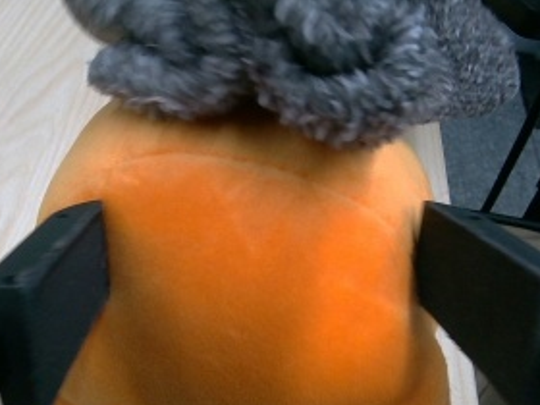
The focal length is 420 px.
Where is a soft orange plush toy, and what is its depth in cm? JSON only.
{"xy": [265, 328], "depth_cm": 8.4}
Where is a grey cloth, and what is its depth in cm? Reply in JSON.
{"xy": [373, 62], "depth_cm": 8.3}
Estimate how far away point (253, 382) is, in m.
0.085
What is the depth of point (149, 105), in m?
0.086
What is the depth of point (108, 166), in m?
0.090
